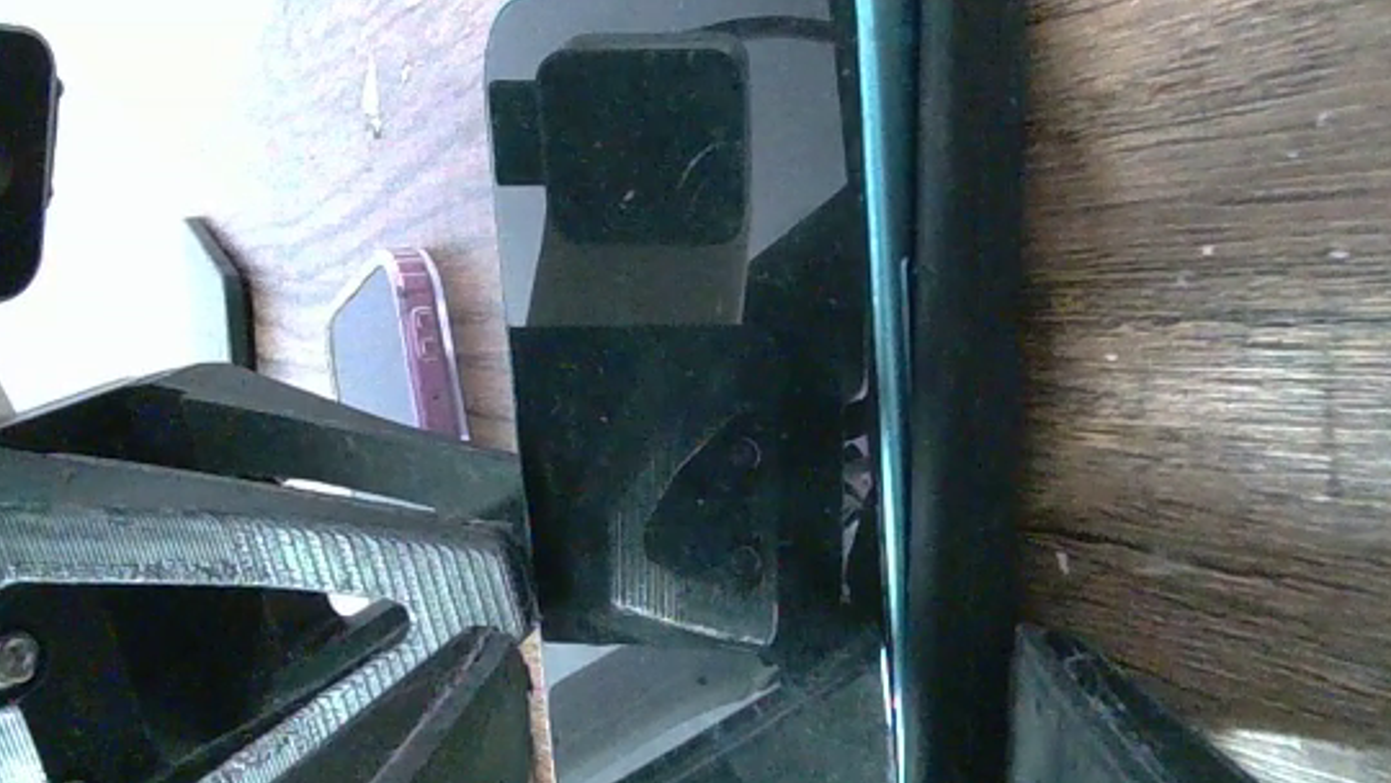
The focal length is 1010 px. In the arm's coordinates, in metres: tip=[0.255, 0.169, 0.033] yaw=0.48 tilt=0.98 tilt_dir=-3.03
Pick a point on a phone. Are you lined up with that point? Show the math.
Phone: at (753, 114)
Spot straight below the gripper: (798, 679)
Gap right in the image: about -0.007 m
Gap up in the image: about 0.054 m
Image right, in the arm's axes = (cos(yaw), sin(yaw)) = (cos(0.48), sin(0.48)) = (0.887, 0.462)
Image up, in the arm's axes = (-sin(yaw), cos(yaw)) = (-0.462, 0.887)
Move = gap right * image right + gap up * image up = -0.007 * (0.887, 0.462) + 0.054 * (-0.462, 0.887) = (-0.031, 0.045) m
Target = tip + move = (0.255, 0.169) + (-0.031, 0.045) = (0.224, 0.214) m
Length of the move = sqrt((-0.031)^2 + 0.045^2) = 0.055 m
Lined up (within 0.02 m)? 0.055 >= 0.02, so no
